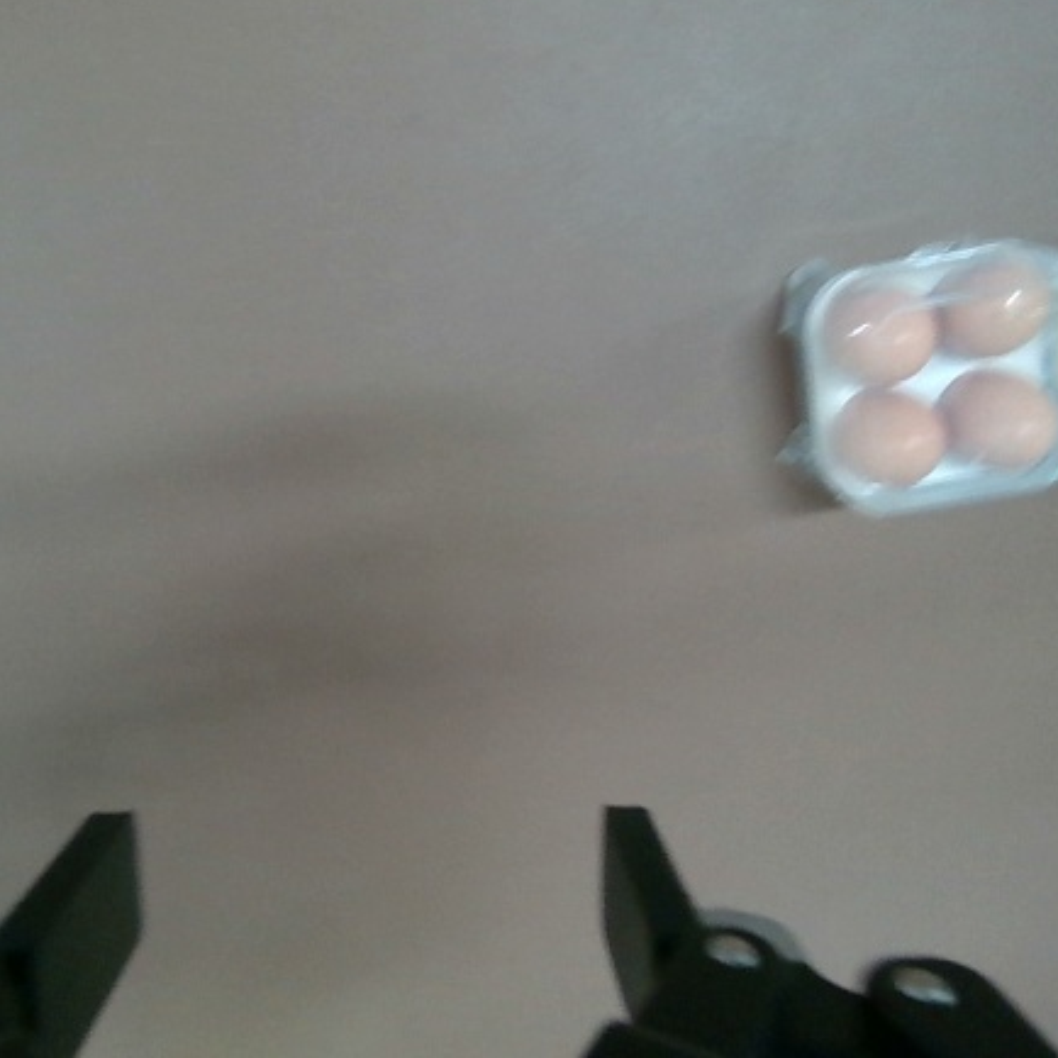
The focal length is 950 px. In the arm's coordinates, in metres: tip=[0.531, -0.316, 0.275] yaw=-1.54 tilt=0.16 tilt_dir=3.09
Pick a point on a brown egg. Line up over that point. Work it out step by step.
Brown egg: pixel (881, 332)
Spot straight below the gripper: (416, 471)
Error right in the image ≈ 0.187 m
Error up in the image ≈ 0.065 m
Image right, in the arm's axes = (cos(yaw), sin(yaw)) = (cos(-1.54), sin(-1.54)) = (0.031, -1.000)
Image up, in the arm's axes = (-sin(yaw), cos(yaw)) = (1.000, 0.031)
Move = error right * image right + error up * image up = 0.187 * (0.031, -1.000) + 0.065 * (1.000, 0.031) = (0.071, -0.185) m
Goal = tip + move = (0.531, -0.316) + (0.071, -0.185) = (0.602, -0.501) m
Distance to move = sqrt(0.071^2 + (-0.185)^2) = 0.198 m
Lined up before the move (within 0.02 m)? 0.198 >= 0.02, so no
